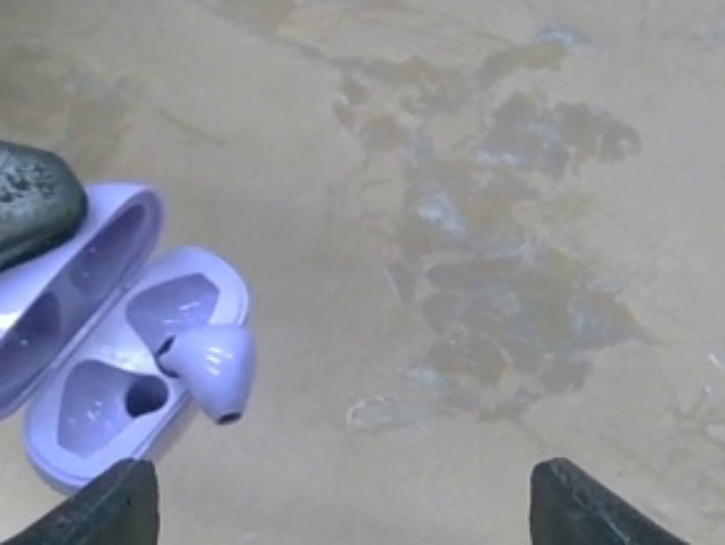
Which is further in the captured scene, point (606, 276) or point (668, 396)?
point (606, 276)

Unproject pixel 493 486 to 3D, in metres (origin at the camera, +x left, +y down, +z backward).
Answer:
(-0.047, 0.077, -0.347)

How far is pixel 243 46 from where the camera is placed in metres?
0.442

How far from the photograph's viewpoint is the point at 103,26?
0.450 meters

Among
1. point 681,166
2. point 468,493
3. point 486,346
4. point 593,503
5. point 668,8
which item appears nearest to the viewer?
point 593,503

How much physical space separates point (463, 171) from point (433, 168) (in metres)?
0.012

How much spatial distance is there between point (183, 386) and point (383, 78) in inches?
11.35

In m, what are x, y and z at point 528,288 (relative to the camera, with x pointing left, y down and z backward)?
(-0.064, 0.007, -0.383)

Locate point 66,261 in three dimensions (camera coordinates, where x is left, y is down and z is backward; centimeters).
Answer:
(4.6, -0.2, -15.3)

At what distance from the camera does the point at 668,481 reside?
34.6cm

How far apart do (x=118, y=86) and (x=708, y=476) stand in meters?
0.290

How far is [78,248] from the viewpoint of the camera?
15.5 cm

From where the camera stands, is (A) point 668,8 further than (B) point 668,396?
Yes

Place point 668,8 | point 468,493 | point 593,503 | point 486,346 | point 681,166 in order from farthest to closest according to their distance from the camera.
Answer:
point 668,8
point 681,166
point 486,346
point 468,493
point 593,503

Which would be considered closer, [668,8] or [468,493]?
[468,493]

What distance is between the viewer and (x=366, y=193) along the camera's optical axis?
405mm

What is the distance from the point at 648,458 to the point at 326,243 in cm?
14.8

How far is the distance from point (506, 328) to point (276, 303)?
0.089 metres

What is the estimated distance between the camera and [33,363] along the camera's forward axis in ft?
0.518

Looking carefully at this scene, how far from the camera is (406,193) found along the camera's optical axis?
404 millimetres

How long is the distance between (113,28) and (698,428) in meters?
0.301

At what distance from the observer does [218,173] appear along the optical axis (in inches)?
16.22

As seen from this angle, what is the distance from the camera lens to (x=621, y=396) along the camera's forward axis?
1.186 ft
